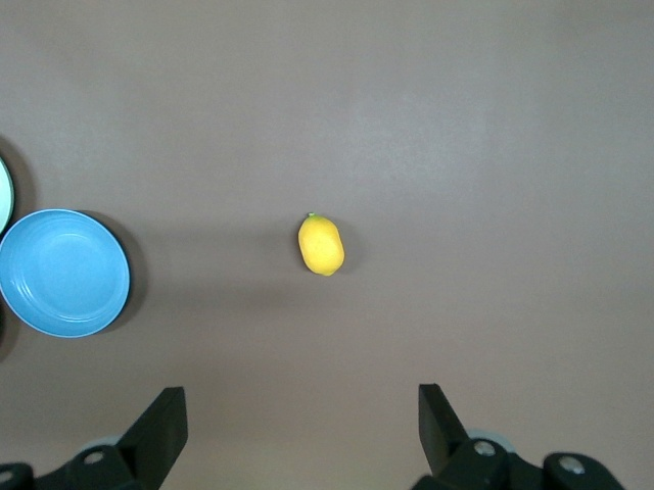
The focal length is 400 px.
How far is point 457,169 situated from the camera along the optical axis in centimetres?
58.4

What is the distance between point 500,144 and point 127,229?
574 millimetres

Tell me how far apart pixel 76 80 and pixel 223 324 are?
1.378ft

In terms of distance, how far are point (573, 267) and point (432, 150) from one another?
0.287 m

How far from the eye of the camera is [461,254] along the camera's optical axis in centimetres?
60.5

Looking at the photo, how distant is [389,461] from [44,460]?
1.926 feet

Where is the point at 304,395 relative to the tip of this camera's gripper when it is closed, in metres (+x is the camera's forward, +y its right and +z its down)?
(0.481, -0.031, 0.184)

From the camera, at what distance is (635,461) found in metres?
0.659

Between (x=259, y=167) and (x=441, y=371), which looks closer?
(x=259, y=167)

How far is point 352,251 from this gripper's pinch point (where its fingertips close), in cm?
44.8

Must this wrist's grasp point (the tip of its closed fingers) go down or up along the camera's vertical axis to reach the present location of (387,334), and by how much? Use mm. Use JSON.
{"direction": "down", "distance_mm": 79}

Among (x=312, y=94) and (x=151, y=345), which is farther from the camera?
(x=151, y=345)

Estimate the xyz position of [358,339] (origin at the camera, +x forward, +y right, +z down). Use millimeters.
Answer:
(628, 46, 148)

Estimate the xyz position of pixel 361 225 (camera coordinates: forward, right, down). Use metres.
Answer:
(0.599, 0.048, -0.033)

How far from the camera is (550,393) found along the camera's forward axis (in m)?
0.641

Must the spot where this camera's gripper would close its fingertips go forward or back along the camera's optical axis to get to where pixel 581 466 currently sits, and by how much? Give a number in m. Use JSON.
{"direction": "back", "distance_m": 0.070}

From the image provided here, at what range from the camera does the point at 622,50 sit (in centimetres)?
55.5

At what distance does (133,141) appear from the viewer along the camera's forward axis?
0.581 metres

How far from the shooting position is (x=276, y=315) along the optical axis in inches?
24.55

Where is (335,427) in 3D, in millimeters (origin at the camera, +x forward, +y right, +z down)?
(653, 11, 300)

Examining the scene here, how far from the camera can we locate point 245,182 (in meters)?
0.590

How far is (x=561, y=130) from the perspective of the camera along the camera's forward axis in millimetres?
573

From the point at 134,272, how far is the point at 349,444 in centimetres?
44.9

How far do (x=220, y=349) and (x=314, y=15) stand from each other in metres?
0.520

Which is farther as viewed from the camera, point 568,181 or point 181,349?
point 181,349
